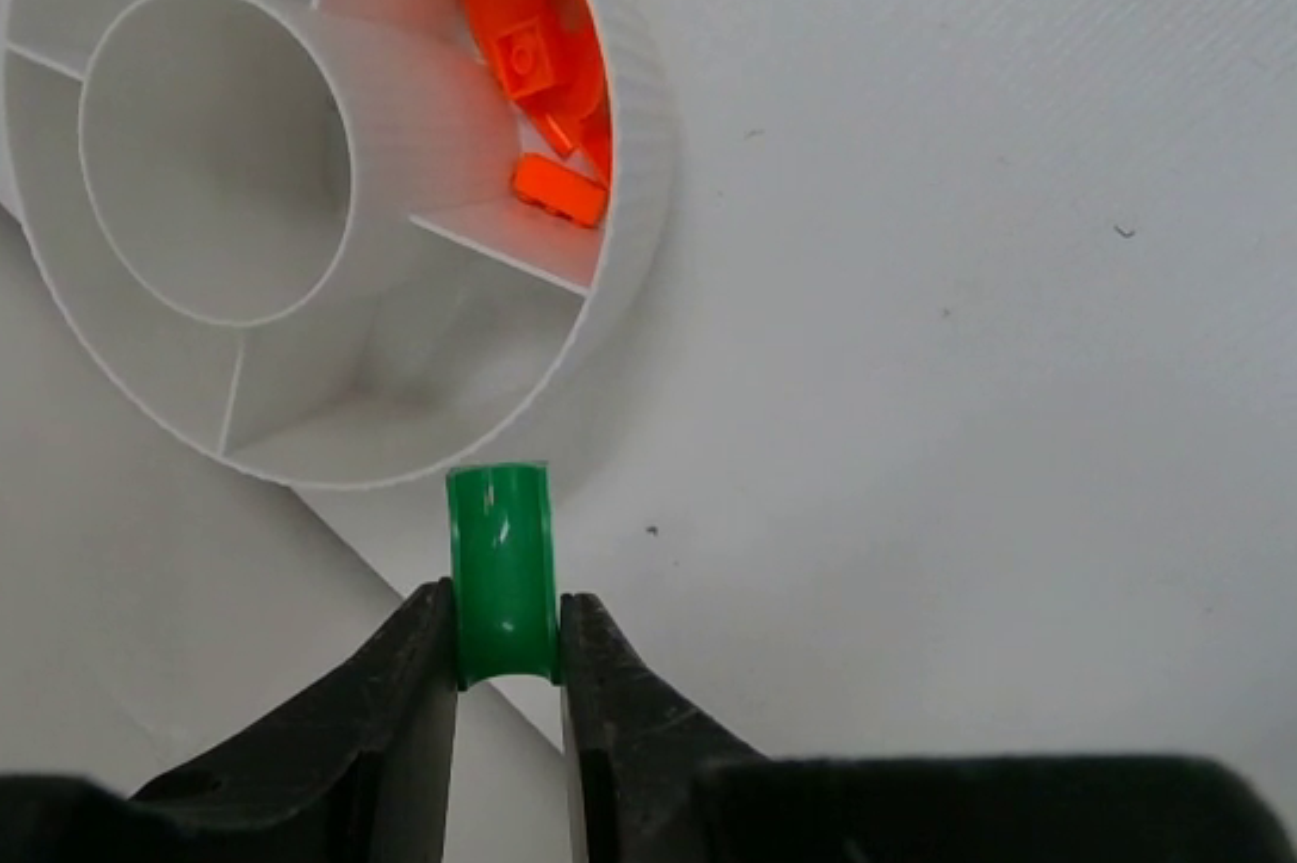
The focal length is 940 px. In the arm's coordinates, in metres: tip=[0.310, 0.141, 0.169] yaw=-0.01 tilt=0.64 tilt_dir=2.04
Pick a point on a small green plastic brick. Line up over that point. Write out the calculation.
Small green plastic brick: at (501, 508)
Where the gripper would land: (506, 610)
Offset right in the image ~ -0.002 m
Offset up in the image ~ 0.016 m
Image right, in the arm's axes = (cos(yaw), sin(yaw)) = (cos(-0.01), sin(-0.01)) = (1.000, -0.010)
Image up, in the arm's axes = (-sin(yaw), cos(yaw)) = (0.010, 1.000)
Move = offset right * image right + offset up * image up = -0.002 * (1.000, -0.010) + 0.016 * (0.010, 1.000) = (-0.002, 0.016) m
New position = tip + move = (0.310, 0.141) + (-0.002, 0.016) = (0.308, 0.157) m
Distance to move = sqrt((-0.002)**2 + 0.016**2) = 0.016 m
Lined up before moving (within 0.02 m)? 0.016 < 0.02, so yes
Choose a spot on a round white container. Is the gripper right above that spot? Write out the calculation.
Round white container: at (263, 137)
Where the gripper would land: (506, 610)
Offset right in the image ~ -0.097 m
Offset up in the image ~ 0.077 m
Image right, in the arm's axes = (cos(yaw), sin(yaw)) = (cos(-0.01), sin(-0.01)) = (1.000, -0.010)
Image up, in the arm's axes = (-sin(yaw), cos(yaw)) = (0.010, 1.000)
Move = offset right * image right + offset up * image up = -0.097 * (1.000, -0.010) + 0.077 * (0.010, 1.000) = (-0.096, 0.078) m
New position = tip + move = (0.310, 0.141) + (-0.096, 0.078) = (0.214, 0.219) m
Distance to move = sqrt((-0.096)**2 + 0.078**2) = 0.124 m
Lined up (within 0.02 m)? 0.124 >= 0.02, so no
